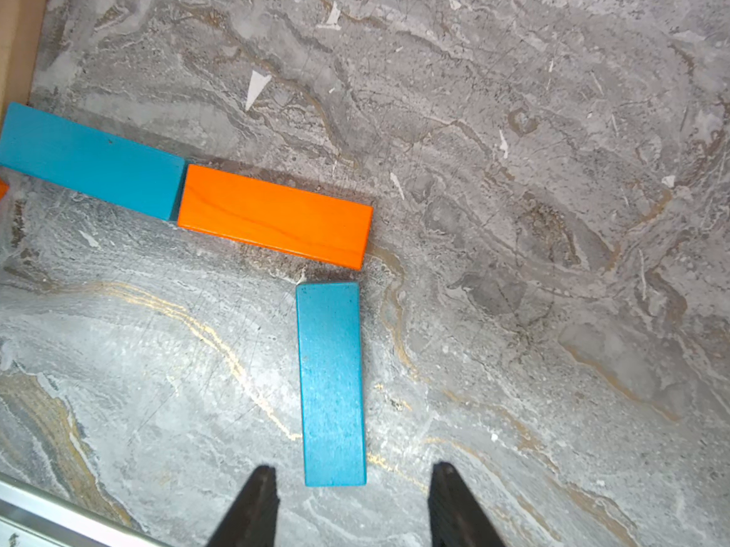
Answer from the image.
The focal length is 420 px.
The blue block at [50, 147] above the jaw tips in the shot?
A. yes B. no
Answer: A
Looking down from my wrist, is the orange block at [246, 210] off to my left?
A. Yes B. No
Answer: A
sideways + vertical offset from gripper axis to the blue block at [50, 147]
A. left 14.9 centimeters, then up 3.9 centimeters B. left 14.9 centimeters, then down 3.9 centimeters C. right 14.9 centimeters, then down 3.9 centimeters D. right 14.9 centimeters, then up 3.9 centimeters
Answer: A
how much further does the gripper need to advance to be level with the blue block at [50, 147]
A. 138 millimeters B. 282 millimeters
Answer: A
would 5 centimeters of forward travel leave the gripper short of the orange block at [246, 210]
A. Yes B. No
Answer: A
